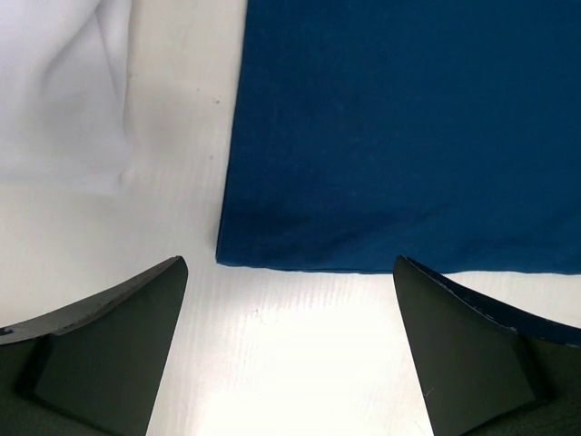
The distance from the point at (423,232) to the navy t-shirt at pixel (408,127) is 7.0 cm.
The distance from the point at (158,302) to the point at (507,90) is 24.9 cm.
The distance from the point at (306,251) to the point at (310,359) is 7.5 cm.
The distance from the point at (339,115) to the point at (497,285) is 16.6 cm.
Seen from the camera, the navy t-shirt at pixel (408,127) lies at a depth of 22.8 cm.
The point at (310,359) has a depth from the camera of 24.0 cm.
